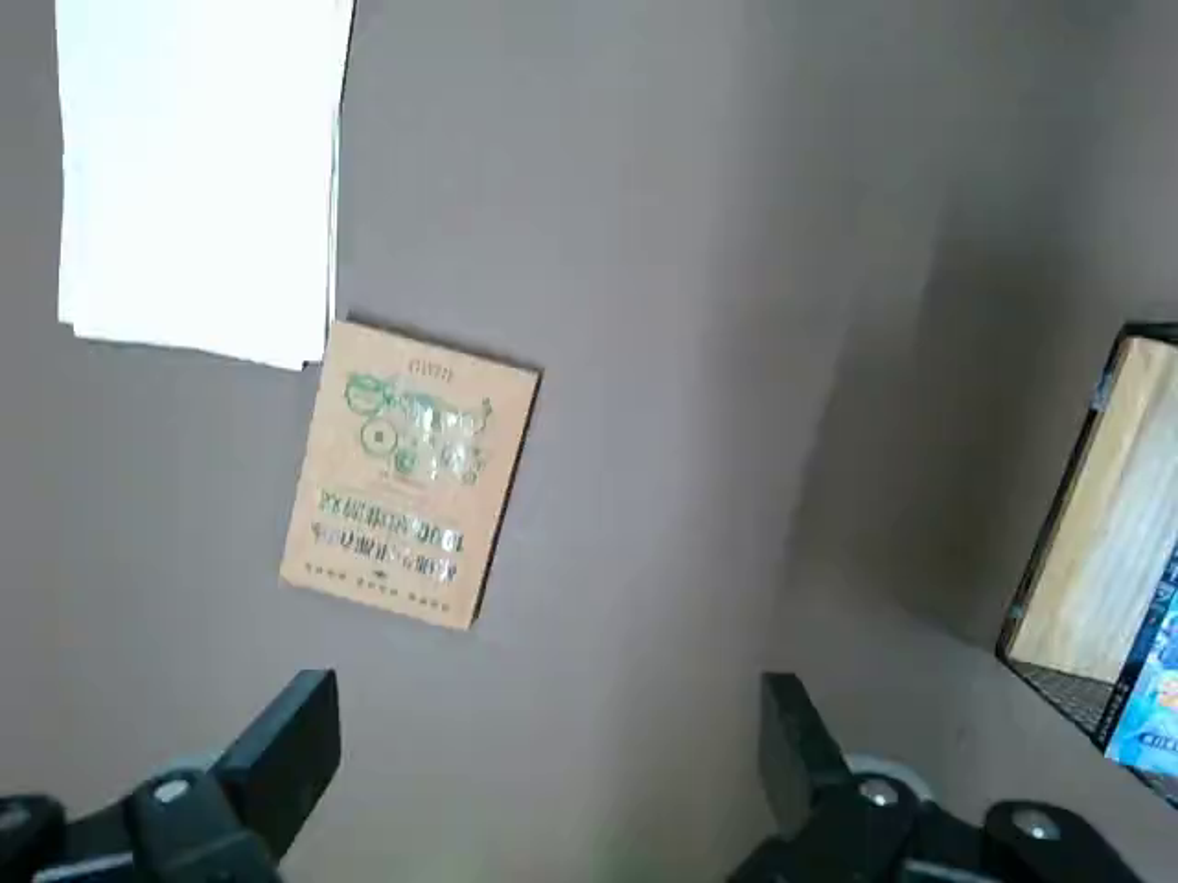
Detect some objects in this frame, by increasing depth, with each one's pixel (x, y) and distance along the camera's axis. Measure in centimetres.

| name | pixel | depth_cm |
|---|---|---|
| white paper stack | [201, 137] | 56.4 |
| wooden block | [1112, 539] | 58.6 |
| brown cardboard box | [413, 447] | 59.0 |

